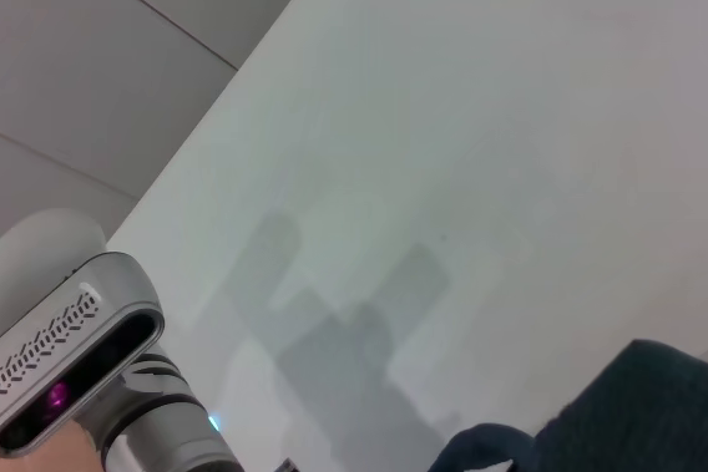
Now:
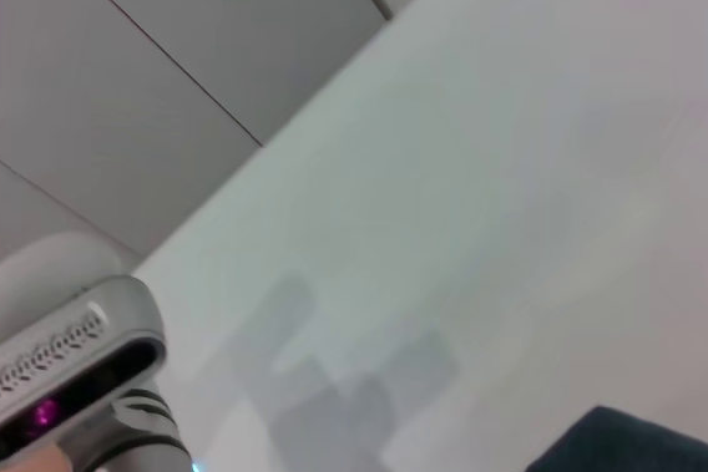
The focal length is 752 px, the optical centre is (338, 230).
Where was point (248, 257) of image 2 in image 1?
[230, 196]
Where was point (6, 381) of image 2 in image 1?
[14, 372]
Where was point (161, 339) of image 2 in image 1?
[156, 308]
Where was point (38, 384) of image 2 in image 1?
[44, 370]
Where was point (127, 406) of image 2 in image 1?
[136, 372]
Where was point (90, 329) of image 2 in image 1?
[86, 309]
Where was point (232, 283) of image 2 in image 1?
[218, 224]
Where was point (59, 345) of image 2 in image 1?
[58, 329]
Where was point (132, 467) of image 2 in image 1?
[150, 429]
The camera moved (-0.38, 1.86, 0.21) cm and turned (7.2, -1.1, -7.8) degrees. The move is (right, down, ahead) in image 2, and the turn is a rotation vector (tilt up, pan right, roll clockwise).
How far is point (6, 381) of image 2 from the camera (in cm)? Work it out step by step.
In image 1: (14, 372)
Lens distortion: small
Without the rotation = (14, 372) rotated by (-7.2, 1.1, 7.8) degrees = (-1, 425)
Disparity in y = 425 - 381 = 44 px
Pixels from centre = 425 - 230 = 195 px
Depth = (focal length * move down - pixels from centre * move ahead) / disparity = (752 * 1.86 - 195 * 0.21) / 44 = (1398.72 - 40.95) / 44 = 1357.77 / 44 = 30.9 cm
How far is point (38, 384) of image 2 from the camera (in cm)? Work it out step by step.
In image 1: (44, 370)
Lens distortion: small
Without the rotation = (44, 370) rotated by (-7.2, 1.1, 7.8) degrees = (29, 427)
Disparity in y = 427 - 384 = 43 px
Pixels from centre = 427 - 230 = 197 px
Depth = (focal length * move down - pixels from centre * move ahead) / disparity = (752 * 1.86 - 197 * 0.21) / 43 = (1398.72 - 41.37) / 43 = 1357.35 / 43 = 31.6 cm
